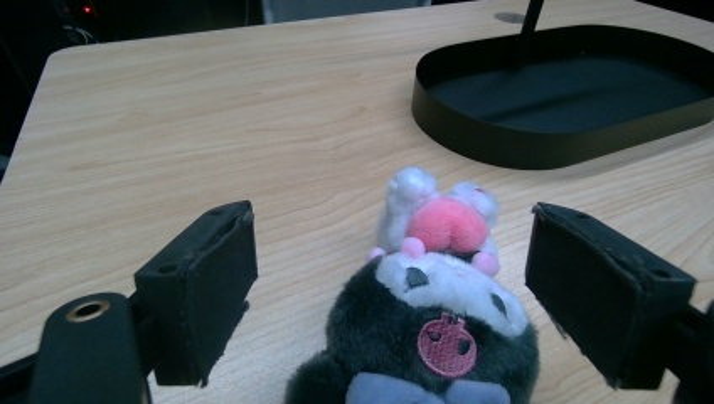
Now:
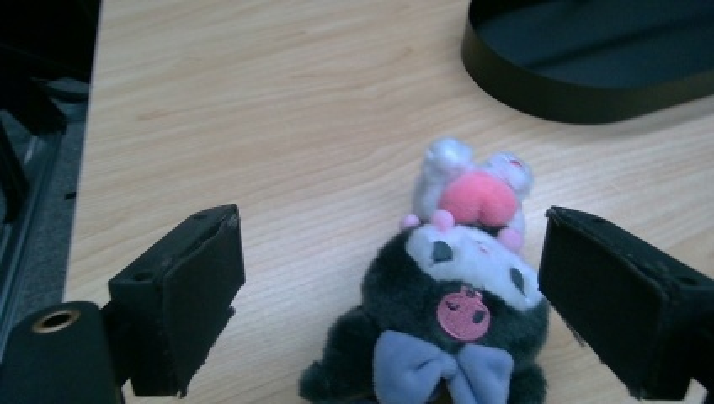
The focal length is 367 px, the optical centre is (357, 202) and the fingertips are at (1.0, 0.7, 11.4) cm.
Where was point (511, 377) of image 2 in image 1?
out of view
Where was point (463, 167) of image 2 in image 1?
[429, 194]
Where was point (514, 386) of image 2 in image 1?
out of view
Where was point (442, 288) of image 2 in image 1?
[420, 315]
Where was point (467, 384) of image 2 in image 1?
out of view
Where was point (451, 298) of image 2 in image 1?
[432, 327]
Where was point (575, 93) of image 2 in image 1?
[521, 139]
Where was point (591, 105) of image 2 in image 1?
[537, 150]
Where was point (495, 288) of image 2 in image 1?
[478, 313]
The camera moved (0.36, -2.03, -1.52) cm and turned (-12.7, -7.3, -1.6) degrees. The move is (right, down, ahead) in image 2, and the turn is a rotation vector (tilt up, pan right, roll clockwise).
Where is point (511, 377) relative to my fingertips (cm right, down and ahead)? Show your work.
In image 1: out of view, so can't triangulate
Depth: about 13.3 cm
Right of the camera = (x - centre x) * depth / focal length = (511 - 357) * 13.3 / 367 = 5.6 cm
Down from the camera = (y - centre y) * depth / focal length = (377 - 202) * 13.3 / 367 = 6.3 cm
Offset = (right, down, depth) - fingertips = (5.6, 6.3, 13.3) - (1.0, 0.7, 11.4) = (4.6, 5.6, 1.9) cm
Between the fingers? no
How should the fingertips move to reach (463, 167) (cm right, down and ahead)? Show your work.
In image 1: (429, 194)
Lens distortion: small
With the camera's turn undone = (429, 194) rotated by (12.7, 7.3, 1.6) degrees = (484, 112)
Disparity in y = 112 - 167 = -55 px
Pixels from centre = 112 - 202 = -90 px
Depth = (focal length * move down - pixels from centre * move ahead) / disparity = (367 * (-2.03) - (-90) * (-1.52)) / (-55) = (-745.01 - 136.8) / (-55) = -881.81 / (-55) = 16.0 cm
Right of the camera = (x - centre x) * depth / focal length = (463 - 357) * 16.0 / 367 = 4.6 cm
Down from the camera = (y - centre y) * depth / focal length = (167 - 202) * 16.0 / 367 = -1.5 cm
Offset = (right, down, depth) - fingertips = (4.6, -1.5, 16.0) - (1.0, 0.7, 11.4) = (3.6, -2.2, 4.6) cm
Between the fingers? no
